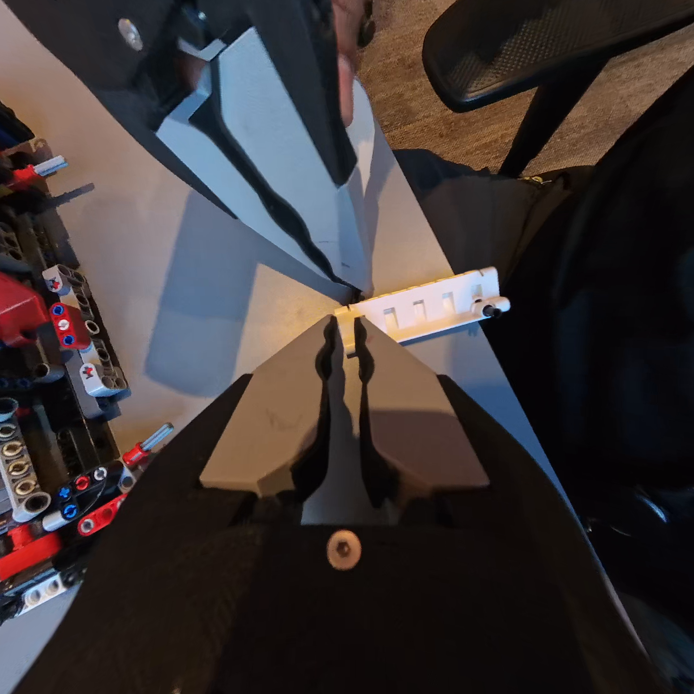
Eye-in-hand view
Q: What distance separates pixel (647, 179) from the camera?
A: approx. 15.8 centimetres
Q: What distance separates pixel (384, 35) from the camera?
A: approx. 100.2 centimetres
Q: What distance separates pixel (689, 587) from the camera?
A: approx. 15.9 centimetres
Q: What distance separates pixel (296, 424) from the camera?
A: approx. 7.7 centimetres
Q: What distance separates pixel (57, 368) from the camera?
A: approx. 13.9 centimetres
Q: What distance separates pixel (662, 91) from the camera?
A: approx. 95.2 centimetres
